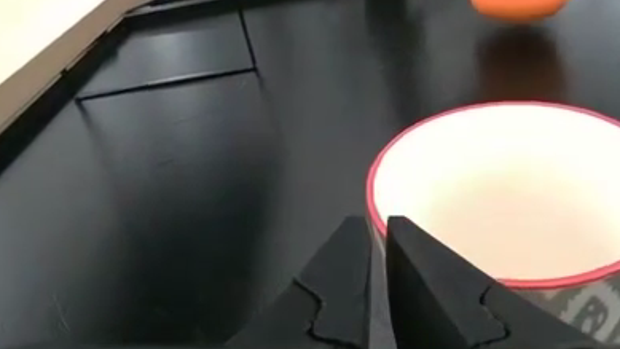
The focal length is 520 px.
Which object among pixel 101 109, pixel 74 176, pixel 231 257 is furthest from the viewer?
pixel 101 109

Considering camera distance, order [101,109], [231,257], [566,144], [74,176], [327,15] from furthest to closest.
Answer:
[327,15], [101,109], [74,176], [231,257], [566,144]

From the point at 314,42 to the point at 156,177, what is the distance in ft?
0.787

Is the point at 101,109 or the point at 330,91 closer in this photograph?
the point at 330,91

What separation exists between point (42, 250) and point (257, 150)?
15.8 cm

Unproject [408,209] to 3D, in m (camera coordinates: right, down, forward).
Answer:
(0.030, 0.011, 0.158)

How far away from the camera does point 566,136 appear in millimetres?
157

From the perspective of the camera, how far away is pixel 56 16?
254mm

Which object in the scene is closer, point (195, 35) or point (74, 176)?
point (74, 176)

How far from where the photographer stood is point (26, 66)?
0.657 ft

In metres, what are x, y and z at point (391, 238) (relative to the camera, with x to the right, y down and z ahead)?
(0.015, 0.012, 0.096)

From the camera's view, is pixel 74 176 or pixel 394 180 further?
pixel 74 176

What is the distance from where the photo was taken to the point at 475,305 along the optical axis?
0.067m

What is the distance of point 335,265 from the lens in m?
0.081

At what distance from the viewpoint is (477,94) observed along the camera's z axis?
38.2 cm

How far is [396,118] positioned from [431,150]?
0.214 metres

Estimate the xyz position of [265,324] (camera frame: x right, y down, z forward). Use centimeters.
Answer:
(-0.5, 1.8, 6.4)

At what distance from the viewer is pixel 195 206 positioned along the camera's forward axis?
1.138ft

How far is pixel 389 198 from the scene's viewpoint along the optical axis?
153 mm

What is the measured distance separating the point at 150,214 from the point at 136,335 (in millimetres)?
104

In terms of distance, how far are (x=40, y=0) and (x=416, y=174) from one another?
0.249 m

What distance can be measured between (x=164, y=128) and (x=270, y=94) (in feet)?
0.315

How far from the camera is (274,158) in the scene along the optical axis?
0.373 m
